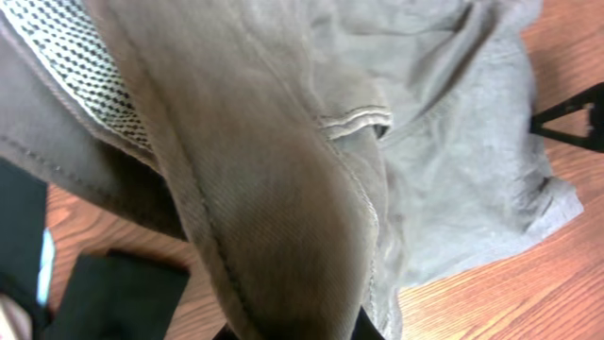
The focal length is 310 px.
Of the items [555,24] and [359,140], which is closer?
[359,140]

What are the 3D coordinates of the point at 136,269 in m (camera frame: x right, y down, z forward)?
(-0.150, 0.089, 0.273)

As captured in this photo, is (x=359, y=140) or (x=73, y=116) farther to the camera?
(x=359, y=140)

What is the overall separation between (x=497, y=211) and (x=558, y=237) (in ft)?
0.333

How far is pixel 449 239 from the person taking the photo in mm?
349

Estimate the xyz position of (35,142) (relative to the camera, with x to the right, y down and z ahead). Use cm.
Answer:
(-12.6, -1.4, 14.3)

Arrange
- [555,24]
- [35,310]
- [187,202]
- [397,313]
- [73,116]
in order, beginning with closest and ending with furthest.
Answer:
1. [397,313]
2. [187,202]
3. [73,116]
4. [35,310]
5. [555,24]

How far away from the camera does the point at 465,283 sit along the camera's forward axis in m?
0.356

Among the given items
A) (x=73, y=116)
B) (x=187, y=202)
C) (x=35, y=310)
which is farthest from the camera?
(x=35, y=310)

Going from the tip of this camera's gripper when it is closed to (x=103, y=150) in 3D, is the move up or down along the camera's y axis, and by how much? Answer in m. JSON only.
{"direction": "up", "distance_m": 0.044}

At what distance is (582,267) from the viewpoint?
0.389m

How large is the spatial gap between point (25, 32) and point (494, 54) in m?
0.422

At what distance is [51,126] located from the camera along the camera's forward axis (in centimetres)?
15.0

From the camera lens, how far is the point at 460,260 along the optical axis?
0.353 meters

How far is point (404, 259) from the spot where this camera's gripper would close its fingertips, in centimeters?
27.1

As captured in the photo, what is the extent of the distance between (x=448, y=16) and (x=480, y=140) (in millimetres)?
147

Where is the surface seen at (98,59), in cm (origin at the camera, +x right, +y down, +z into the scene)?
(-10.6, -5.8, 15.7)

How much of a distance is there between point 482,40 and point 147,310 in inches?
17.88

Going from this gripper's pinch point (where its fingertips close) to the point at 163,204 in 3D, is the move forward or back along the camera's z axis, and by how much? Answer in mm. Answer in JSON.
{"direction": "forward", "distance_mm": 74}

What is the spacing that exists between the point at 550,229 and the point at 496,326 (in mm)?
133

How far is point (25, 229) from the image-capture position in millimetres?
262

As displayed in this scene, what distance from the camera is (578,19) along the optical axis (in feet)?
1.251

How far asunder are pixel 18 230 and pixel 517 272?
0.522m

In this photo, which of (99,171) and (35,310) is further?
(35,310)

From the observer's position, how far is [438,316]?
0.350 metres

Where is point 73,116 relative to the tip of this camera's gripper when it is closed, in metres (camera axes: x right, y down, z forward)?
(-0.117, -0.062, 0.061)

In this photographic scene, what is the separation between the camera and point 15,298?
254 mm
